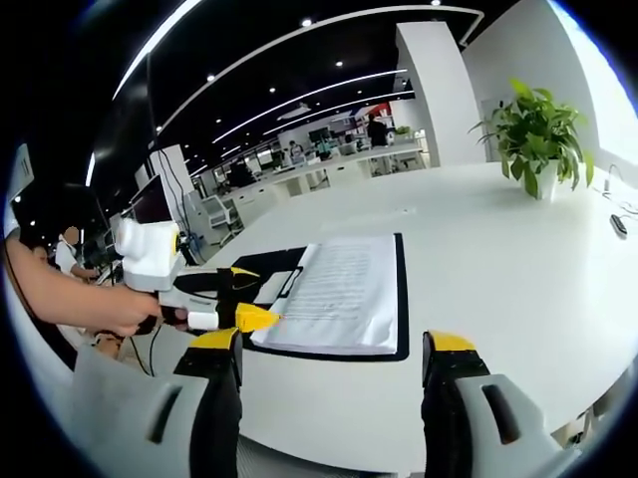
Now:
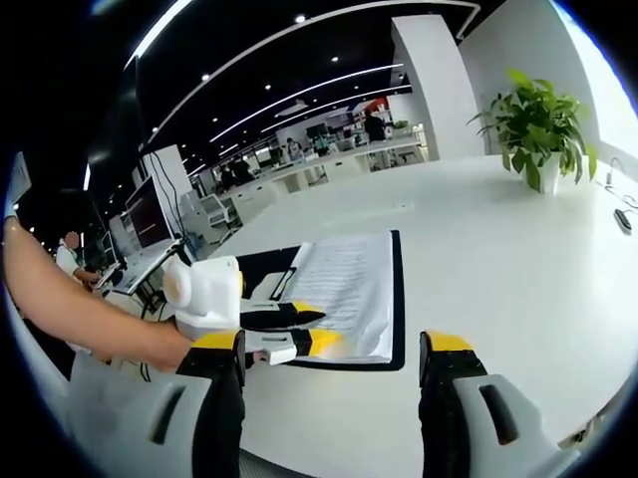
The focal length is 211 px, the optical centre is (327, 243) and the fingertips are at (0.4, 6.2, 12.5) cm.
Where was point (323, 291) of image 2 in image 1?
[329, 287]
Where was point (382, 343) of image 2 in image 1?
[387, 335]
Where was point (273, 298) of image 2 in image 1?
[281, 295]
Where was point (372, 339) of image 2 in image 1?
[377, 332]
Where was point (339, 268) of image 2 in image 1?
[344, 267]
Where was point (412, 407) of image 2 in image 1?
[415, 403]
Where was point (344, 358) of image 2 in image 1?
[350, 349]
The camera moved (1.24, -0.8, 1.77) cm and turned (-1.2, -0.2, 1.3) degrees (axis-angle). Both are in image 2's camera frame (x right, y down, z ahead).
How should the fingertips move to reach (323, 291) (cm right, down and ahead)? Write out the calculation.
In image 1: (329, 287)
Lens distortion: small
Without the rotation = (329, 287) rotated by (1.2, 0.2, -1.3) degrees = (331, 282)
Parallax in y = 282 - 291 = -9 px, too small to triangulate
Depth by eye ~ 33.5 cm
Right of the camera = (x - centre x) * depth / focal length = (323 - 327) * 33.5 / 211 = -0.6 cm
Down from the camera = (y - centre y) * depth / focal length = (291 - 243) * 33.5 / 211 = 7.6 cm
Offset = (right, down, depth) - fingertips = (-0.6, 7.6, 33.5) - (0.4, 6.2, 12.5) = (-1.0, 1.4, 21.0) cm
Between the fingers? no
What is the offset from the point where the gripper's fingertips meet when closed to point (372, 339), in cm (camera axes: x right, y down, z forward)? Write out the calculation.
In image 1: (377, 332)
Lens distortion: too large to triangulate
Depth by eye ~ 21.9 cm
Right of the camera ~ 5.1 cm
Down from the camera ~ 11.0 cm
Offset = (right, down, depth) - fingertips = (5.1, 11.0, 21.9) - (0.4, 6.2, 12.5) = (4.7, 4.8, 9.4) cm
Between the fingers? no
